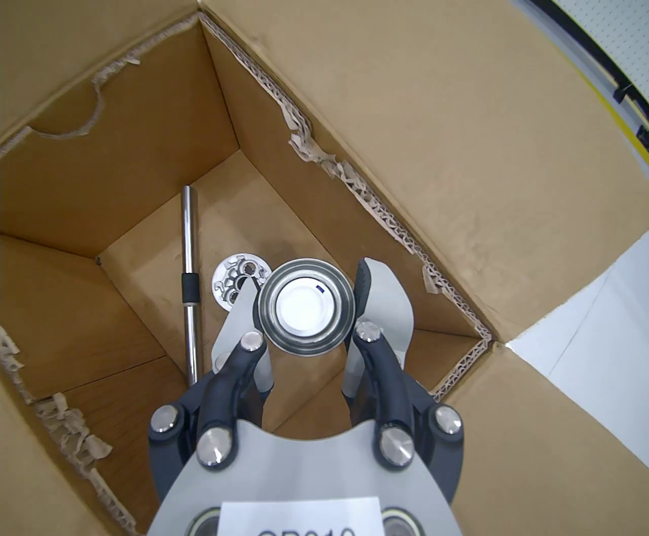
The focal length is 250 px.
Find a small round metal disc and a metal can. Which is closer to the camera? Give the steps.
Small round metal disc: at (233, 275), depth ≈ 23.4 cm
Metal can: at (304, 315), depth ≈ 10.5 cm
Compare the depths: 10.5 < 23.4
Closer: metal can
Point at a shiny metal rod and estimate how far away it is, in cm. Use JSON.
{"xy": [189, 285], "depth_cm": 26.4}
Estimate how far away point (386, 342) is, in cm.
8.6
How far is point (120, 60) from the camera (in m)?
0.15
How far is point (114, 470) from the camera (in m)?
0.14
